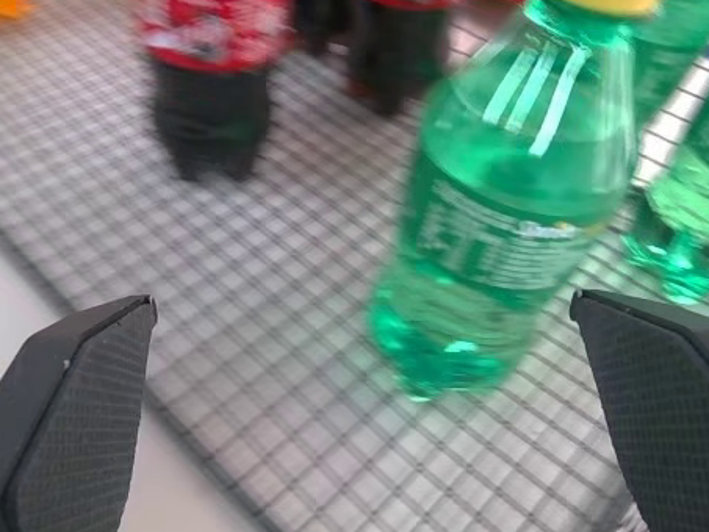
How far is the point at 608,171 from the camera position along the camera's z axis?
0.552ft

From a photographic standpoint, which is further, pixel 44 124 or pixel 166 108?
pixel 44 124

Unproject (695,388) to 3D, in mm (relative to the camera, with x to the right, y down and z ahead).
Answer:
(40, 15, 75)

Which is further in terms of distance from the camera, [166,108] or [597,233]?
[166,108]

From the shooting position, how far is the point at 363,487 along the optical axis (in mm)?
216

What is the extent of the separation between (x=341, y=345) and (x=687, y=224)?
0.152m

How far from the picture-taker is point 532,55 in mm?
158

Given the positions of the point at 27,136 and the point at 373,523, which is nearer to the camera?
the point at 373,523

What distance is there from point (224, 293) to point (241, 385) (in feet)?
0.153

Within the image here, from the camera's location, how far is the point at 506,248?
0.176 meters

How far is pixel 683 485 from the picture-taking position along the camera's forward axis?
7.7cm

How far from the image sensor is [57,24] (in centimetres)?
38.9

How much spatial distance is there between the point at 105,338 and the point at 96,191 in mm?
236

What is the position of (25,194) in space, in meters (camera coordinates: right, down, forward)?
(-0.156, -0.034, 0.283)

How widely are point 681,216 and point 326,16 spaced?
0.703 ft

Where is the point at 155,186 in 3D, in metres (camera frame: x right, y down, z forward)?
(-0.098, -0.039, 0.301)

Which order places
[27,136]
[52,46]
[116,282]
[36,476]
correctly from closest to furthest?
[36,476]
[116,282]
[27,136]
[52,46]

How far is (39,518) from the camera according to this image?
0.058 meters

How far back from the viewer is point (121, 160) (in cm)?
31.1

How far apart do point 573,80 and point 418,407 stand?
0.135m

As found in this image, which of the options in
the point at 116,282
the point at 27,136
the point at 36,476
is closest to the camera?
the point at 36,476

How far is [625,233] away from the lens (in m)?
0.316

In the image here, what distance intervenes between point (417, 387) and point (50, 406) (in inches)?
7.45
